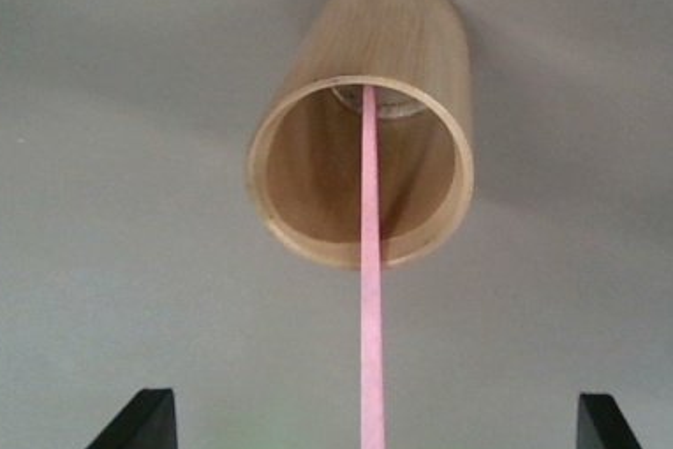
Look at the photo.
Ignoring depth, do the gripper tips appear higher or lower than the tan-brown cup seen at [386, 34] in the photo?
Lower.
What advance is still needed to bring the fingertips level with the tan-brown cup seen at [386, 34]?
104 millimetres.
